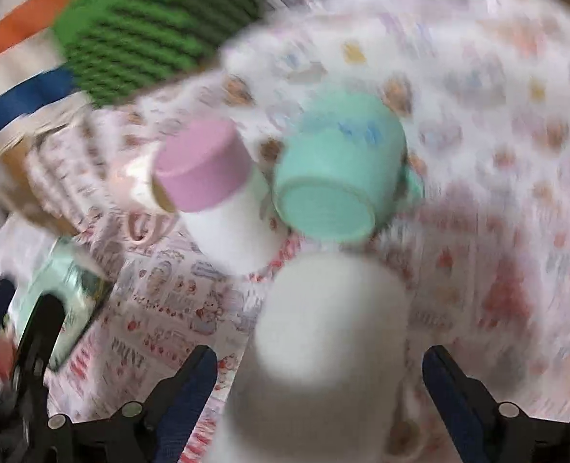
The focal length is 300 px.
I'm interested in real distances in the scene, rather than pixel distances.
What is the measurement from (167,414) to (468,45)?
241mm

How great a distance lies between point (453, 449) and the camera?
11.2 centimetres

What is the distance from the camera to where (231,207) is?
0.195m

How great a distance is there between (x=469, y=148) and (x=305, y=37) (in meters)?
0.154

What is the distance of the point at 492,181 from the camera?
0.215 metres

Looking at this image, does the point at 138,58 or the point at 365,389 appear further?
the point at 138,58

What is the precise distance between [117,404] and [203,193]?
191 mm

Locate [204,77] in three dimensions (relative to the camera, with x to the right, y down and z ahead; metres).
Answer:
(-0.072, -0.135, 0.227)

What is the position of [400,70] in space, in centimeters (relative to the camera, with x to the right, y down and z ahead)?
(7.6, -11.5, 17.3)

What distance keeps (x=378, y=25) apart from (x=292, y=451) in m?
0.235

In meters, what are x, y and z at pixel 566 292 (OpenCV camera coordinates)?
(0.207, 0.038, 0.141)

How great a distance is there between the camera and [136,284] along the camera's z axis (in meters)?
0.273

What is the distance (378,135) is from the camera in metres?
0.186

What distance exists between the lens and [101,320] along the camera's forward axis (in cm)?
25.8

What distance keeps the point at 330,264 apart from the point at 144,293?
0.678 ft

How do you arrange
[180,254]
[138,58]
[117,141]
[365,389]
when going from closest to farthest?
1. [365,389]
2. [138,58]
3. [180,254]
4. [117,141]

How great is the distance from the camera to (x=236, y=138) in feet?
0.598

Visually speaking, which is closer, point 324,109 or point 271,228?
point 324,109

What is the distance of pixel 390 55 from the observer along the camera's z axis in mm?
167

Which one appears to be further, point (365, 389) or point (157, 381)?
point (157, 381)

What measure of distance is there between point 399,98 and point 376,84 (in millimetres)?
20

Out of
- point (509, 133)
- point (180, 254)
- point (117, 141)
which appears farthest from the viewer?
point (117, 141)

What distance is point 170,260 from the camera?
0.909 ft
